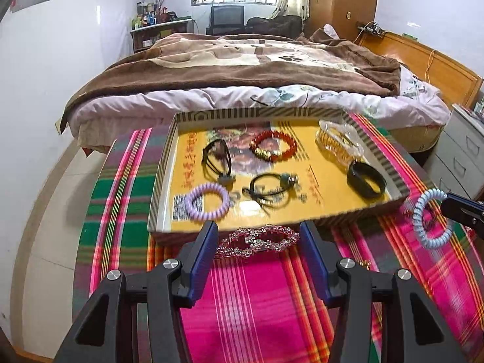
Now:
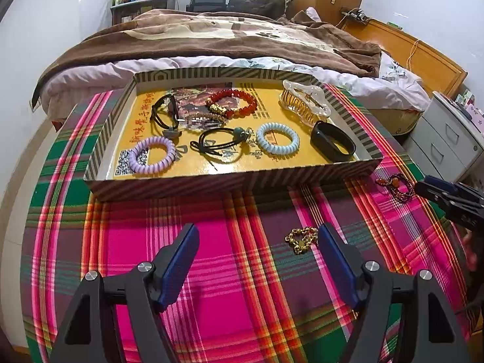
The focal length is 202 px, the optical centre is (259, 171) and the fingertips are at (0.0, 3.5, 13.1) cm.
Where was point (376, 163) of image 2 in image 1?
[404, 198]
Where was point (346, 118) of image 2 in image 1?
[377, 155]
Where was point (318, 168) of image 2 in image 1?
[357, 211]
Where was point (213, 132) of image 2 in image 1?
[261, 177]
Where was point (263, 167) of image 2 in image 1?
[309, 210]
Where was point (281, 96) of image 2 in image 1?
[318, 135]
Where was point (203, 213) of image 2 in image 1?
[261, 254]
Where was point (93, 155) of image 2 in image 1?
[152, 203]
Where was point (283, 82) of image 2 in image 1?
[320, 122]
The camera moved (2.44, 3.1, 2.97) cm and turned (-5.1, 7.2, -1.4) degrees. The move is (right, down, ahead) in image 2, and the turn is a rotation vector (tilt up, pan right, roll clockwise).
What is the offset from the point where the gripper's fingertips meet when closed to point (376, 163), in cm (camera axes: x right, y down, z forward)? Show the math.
Same point in image 1: (404, 198)
Lens distortion: too large to triangulate
Depth ≈ 22.1 cm
Right of the camera ≈ 14.5 cm
Down from the camera ≈ -1.0 cm
From the fingertips = (right, down, depth) − fingertips = (14.5, -1.0, 22.1) − (0.0, 3.5, 13.1) = (14.5, -4.5, 9.0) cm
Is that point where the fingertips would close? no
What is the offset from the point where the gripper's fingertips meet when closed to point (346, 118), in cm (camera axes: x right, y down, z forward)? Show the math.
Same point in image 1: (377, 155)
Lens distortion: too large to triangulate
Depth ≈ 28.0 cm
Right of the camera ≈ 13.3 cm
Down from the camera ≈ -8.1 cm
From the fingertips = (right, down, depth) − fingertips = (13.3, -8.1, 28.0) − (0.0, 3.5, 13.1) = (13.3, -11.6, 14.9) cm
Is that point where the fingertips would close? no
